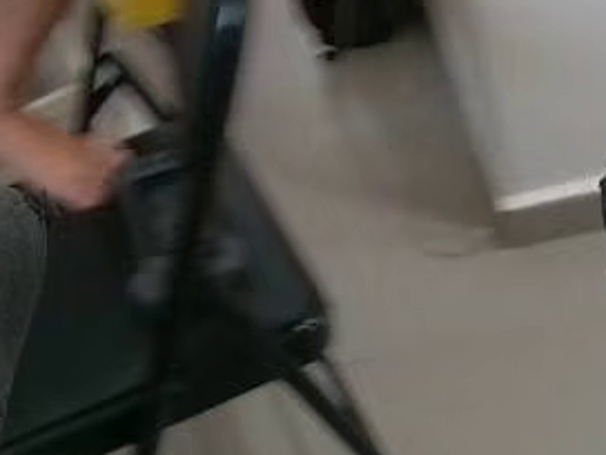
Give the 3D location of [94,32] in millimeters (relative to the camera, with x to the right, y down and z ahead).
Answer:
(-206, -192, 868)

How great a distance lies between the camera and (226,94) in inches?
21.13

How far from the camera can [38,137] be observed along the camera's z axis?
2.787ft

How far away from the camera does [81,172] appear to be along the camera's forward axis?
85.9 cm

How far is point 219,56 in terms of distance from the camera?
1.713 ft

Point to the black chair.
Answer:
(203,250)

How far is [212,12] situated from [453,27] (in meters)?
0.556

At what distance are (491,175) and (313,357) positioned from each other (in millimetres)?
517

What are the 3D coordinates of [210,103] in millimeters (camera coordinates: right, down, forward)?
(-55, -74, 537)

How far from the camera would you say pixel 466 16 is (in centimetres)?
99.0

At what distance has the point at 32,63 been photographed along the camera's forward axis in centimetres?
81.5

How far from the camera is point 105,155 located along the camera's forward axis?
882 mm

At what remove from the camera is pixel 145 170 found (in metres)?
0.827
